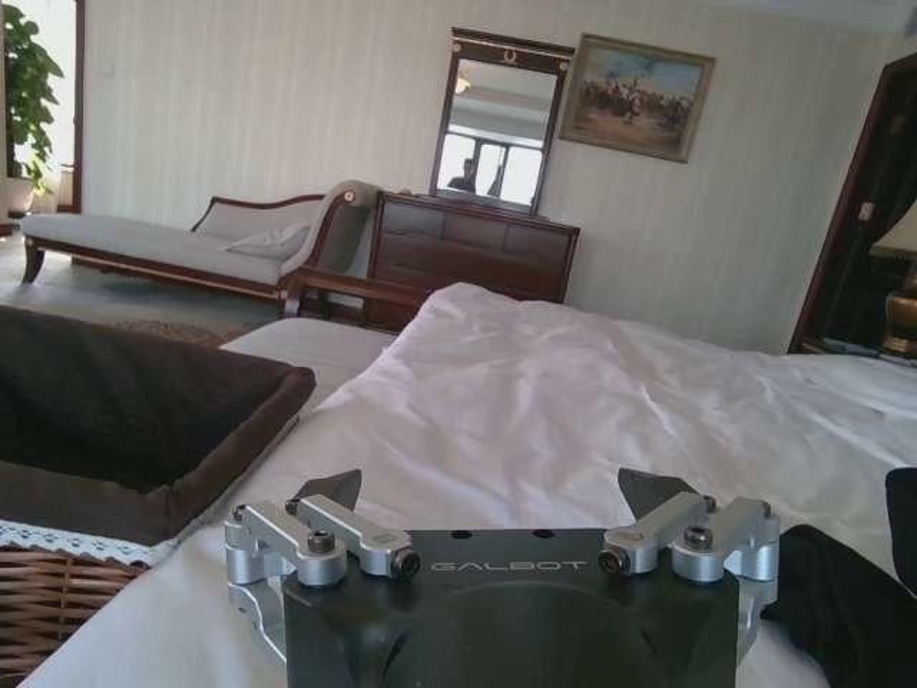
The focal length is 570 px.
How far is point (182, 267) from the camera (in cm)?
310.0
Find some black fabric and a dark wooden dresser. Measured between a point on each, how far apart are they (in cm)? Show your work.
Black fabric: at (841, 609), depth ~ 41.1 cm
Dark wooden dresser: at (431, 242), depth ~ 322.1 cm
Gap across the image ~ 91.8 cm
Depth gap = 322.1 - 41.1 = 281.0 cm
Total distance = sqrt(gap across the image**2 + depth gap**2) = sqrt(91.8**2 + 281.0**2) = 295.6 cm
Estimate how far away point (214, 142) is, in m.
3.642
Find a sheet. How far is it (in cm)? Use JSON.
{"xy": [502, 414], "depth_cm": 73.0}
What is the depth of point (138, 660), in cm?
26.6
